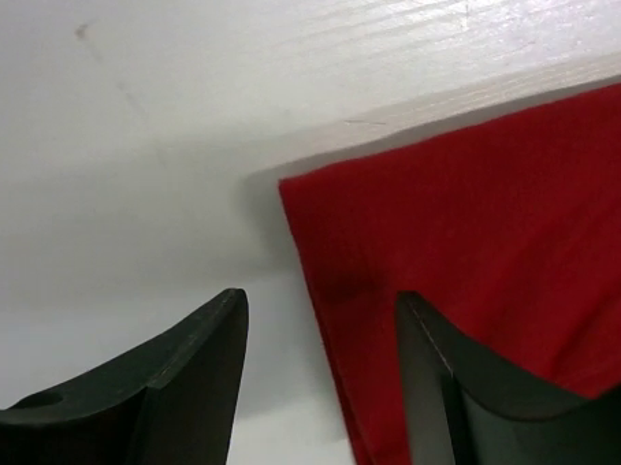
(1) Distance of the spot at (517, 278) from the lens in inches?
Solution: 6.6
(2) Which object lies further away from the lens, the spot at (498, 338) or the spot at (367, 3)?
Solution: spot at (498, 338)
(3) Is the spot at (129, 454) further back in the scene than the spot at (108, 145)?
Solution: no
